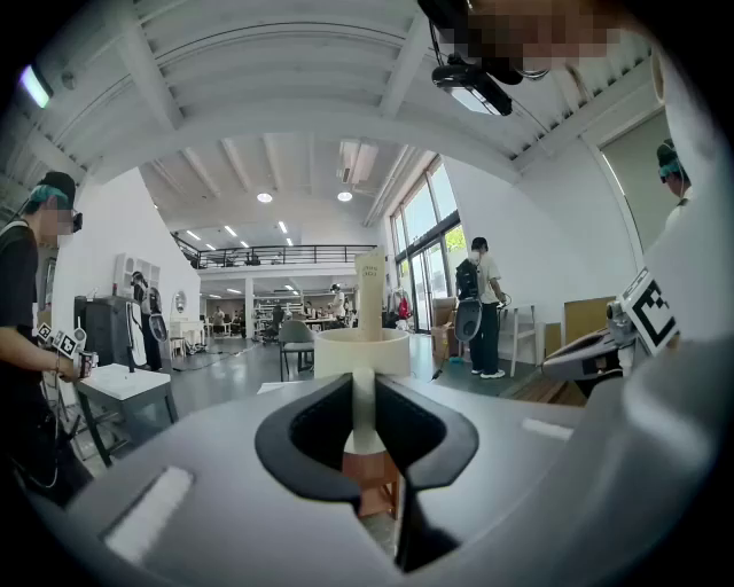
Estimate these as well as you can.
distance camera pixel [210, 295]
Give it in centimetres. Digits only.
656.2
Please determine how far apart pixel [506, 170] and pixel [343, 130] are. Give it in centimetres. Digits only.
203.5
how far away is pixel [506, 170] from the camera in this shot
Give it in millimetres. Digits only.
1564
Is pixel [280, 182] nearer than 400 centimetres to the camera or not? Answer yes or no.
No.
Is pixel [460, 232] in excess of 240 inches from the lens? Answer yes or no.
No.
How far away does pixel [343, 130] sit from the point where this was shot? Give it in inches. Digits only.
49.1
